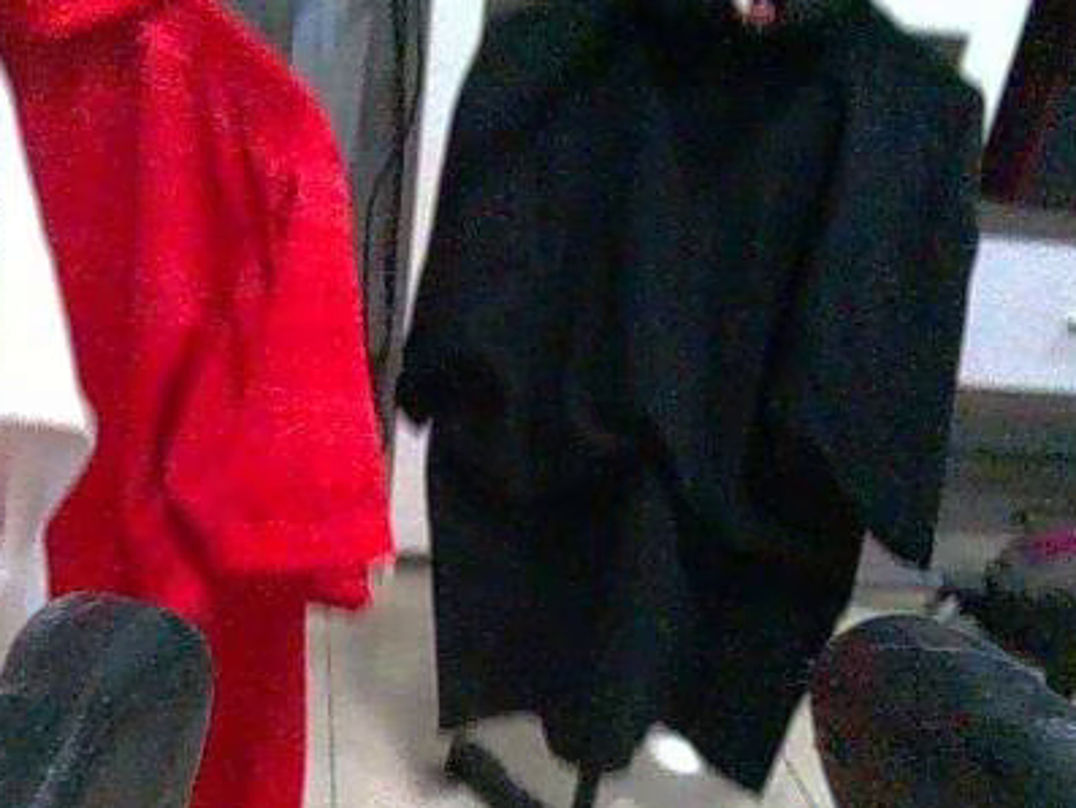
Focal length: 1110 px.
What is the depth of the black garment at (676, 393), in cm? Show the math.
Real span ≈ 58.8 cm
Opposite edges: (619, 765), (735, 12)
Span in pixels = √((735 − 619)² + (765 − 12)²) = 762 px
Depth = focal length × real span ÷ span in pixels = 1110 × 58.8 ÷ 762 = 85.7 cm
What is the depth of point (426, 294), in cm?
81.2
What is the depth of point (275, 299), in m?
0.427
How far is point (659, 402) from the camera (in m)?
0.792
